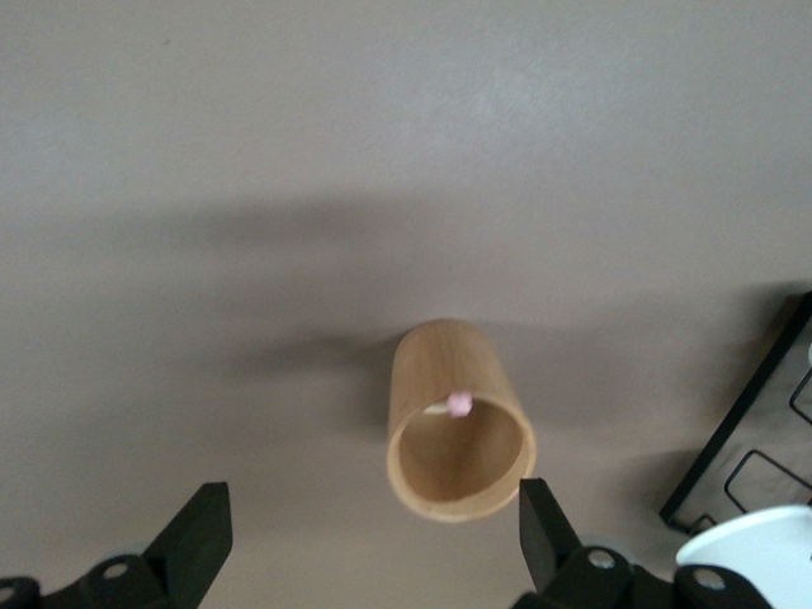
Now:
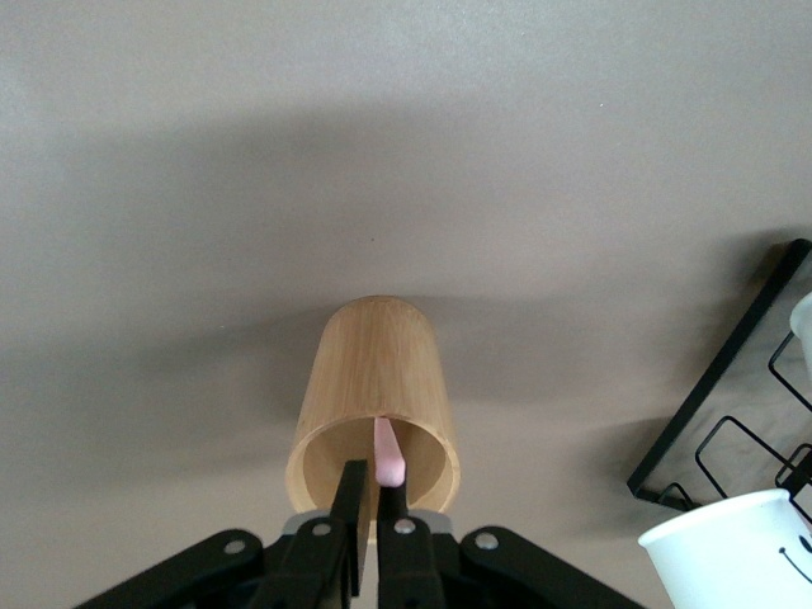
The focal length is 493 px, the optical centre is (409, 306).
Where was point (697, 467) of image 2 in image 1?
[726, 499]
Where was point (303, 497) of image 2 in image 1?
[398, 476]
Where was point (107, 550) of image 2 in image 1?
hidden
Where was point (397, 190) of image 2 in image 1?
[475, 229]
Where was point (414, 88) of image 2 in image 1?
[496, 148]
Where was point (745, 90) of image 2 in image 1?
[762, 166]
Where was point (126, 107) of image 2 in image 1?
[264, 148]
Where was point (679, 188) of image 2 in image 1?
[708, 241]
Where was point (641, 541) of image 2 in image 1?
[679, 556]
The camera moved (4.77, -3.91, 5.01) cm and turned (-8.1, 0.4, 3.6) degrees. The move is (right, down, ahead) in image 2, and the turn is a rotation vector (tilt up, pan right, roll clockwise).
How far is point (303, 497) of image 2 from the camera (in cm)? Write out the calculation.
Same point in image 1: (398, 476)
Lens distortion: small
Corrected for the turn = (398, 476) rotated by (8.1, -0.4, -3.6) degrees = (403, 402)
Parallax in x = 403 - 303 = 100 px
Pixels from centre = 403 - 409 = -6 px
Depth = (focal length * move right - pixels from centre * move ahead) / parallax = (493 * 4.77 - (-6) * 5.01) / 100 = (2351.61 - (-30.06)) / 100 = 2381.67 / 100 = 23.8 cm
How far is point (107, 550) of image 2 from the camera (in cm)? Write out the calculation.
Same point in image 1: hidden, so can't triangulate
Depth: about 42.5 cm
